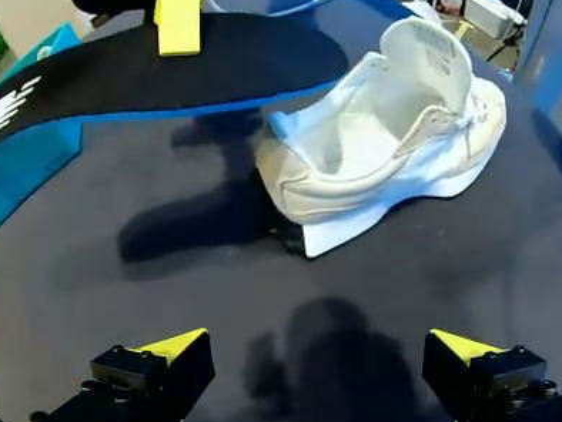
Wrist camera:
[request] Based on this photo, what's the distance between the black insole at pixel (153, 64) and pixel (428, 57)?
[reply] 19.1 cm
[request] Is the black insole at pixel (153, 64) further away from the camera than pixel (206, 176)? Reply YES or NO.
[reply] NO
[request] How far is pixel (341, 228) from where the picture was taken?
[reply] 24.7 cm
